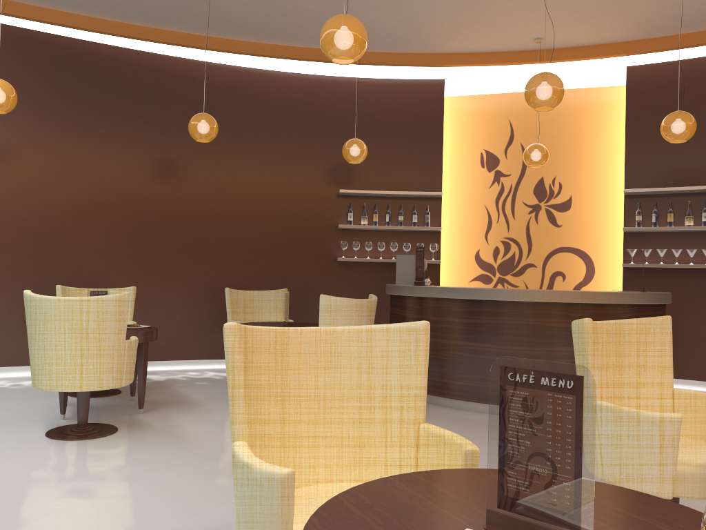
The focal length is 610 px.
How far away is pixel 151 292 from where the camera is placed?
7.32 metres

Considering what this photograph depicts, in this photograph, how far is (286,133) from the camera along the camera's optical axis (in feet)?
25.9

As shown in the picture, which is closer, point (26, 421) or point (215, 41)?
point (26, 421)

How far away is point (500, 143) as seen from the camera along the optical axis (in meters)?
8.55

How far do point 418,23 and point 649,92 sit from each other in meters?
2.91

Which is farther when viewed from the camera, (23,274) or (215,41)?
(215,41)

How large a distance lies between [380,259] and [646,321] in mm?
4917

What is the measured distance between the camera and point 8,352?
21.7ft

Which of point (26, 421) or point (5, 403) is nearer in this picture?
point (26, 421)

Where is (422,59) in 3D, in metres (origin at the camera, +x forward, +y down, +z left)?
(7.67, -2.57, -0.87)

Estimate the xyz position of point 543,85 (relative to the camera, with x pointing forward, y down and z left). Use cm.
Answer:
(459, -134, -143)

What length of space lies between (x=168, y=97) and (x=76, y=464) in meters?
4.99

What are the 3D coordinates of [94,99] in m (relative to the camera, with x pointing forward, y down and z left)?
(7.05, -1.91, 2.98)

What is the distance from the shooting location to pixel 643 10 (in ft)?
20.7

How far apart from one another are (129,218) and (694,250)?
648 cm

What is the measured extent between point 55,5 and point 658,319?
6643 millimetres

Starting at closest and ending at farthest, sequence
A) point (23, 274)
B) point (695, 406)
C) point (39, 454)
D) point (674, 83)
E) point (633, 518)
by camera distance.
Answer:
point (633, 518)
point (695, 406)
point (39, 454)
point (23, 274)
point (674, 83)

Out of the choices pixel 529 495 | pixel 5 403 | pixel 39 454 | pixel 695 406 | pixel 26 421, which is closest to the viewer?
pixel 529 495

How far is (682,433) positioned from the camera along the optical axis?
285cm

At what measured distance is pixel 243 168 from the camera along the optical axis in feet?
25.4

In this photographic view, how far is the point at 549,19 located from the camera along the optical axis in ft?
21.7

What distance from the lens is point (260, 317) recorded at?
702cm

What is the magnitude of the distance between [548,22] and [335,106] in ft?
9.12
